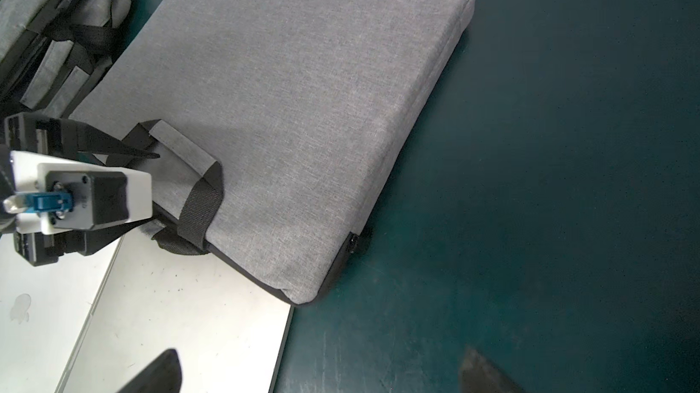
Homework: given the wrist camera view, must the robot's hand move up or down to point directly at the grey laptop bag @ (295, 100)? up
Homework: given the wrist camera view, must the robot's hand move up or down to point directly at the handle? up
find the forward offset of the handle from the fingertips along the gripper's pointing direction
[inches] 7.9
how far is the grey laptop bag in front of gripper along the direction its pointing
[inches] 8.4
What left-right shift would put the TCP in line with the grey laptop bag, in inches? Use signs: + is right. -0.7
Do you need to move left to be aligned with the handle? yes
